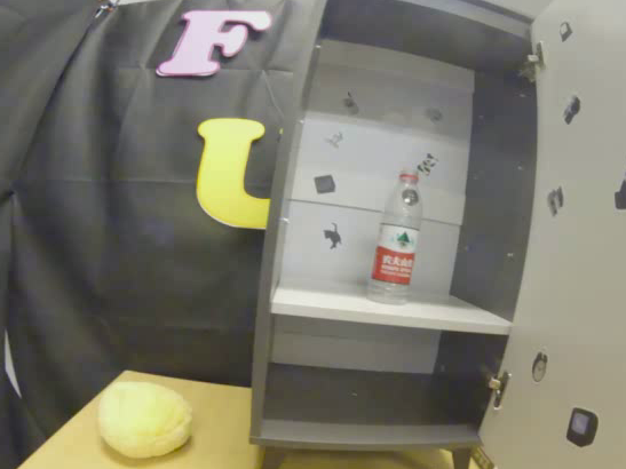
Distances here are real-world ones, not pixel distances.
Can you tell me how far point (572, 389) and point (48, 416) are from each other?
131.2 cm

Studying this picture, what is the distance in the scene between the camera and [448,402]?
1.898 feet

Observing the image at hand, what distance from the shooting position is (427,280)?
2.462 ft

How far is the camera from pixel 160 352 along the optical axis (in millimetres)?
849

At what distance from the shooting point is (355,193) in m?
0.75

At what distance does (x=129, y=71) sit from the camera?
2.958ft

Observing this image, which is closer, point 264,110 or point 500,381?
point 500,381

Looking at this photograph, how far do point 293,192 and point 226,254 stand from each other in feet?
0.85

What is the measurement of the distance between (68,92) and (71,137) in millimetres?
203

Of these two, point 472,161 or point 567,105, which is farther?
point 472,161

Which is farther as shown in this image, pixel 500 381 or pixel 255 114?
pixel 255 114

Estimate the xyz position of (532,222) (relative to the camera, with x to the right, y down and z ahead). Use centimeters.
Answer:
(31.8, -3.4, 46.9)

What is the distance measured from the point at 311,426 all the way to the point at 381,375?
261 mm

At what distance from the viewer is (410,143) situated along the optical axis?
0.76 m

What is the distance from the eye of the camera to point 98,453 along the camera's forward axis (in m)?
0.46

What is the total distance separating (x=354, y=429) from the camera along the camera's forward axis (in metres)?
0.47

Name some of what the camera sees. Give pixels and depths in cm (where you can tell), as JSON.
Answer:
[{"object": "clear plastic red-labelled bottle", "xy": [396, 241]}, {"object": "shelf", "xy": [370, 311], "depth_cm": 47.3}]

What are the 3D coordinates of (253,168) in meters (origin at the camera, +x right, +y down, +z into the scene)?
(-0.149, -0.192, 0.904)
